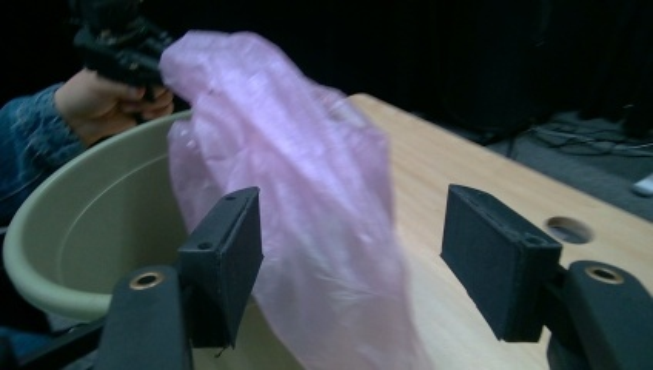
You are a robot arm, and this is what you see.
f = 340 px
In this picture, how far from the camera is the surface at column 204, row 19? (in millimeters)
About 1228 mm.
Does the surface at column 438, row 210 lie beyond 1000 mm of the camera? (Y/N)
N.
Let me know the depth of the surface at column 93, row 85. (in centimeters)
About 31.7 cm.
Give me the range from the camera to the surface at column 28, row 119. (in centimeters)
About 34.2 cm.
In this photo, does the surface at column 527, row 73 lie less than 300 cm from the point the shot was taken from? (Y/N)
Y.
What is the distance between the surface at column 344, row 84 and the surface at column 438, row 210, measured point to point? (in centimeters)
About 133.3 cm.
